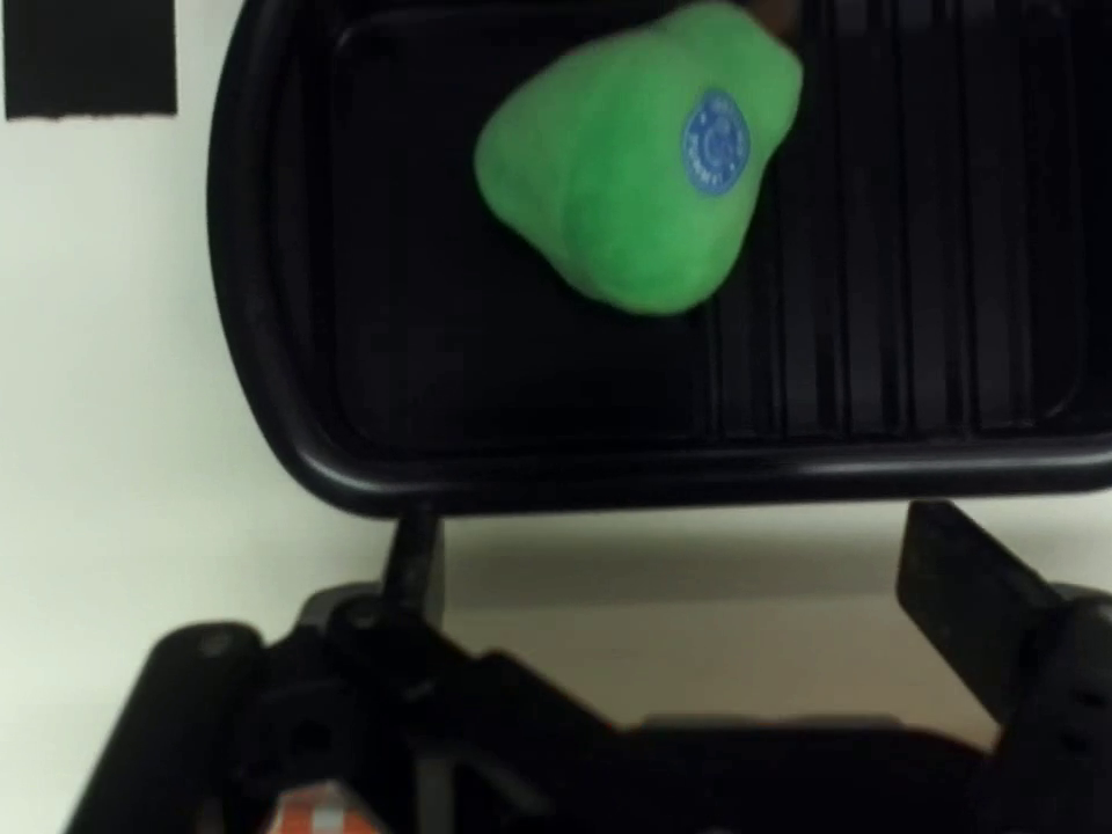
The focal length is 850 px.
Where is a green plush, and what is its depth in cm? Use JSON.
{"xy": [631, 140], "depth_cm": 18.3}
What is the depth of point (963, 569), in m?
0.138
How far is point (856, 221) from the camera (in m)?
0.236
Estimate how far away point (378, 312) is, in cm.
24.2
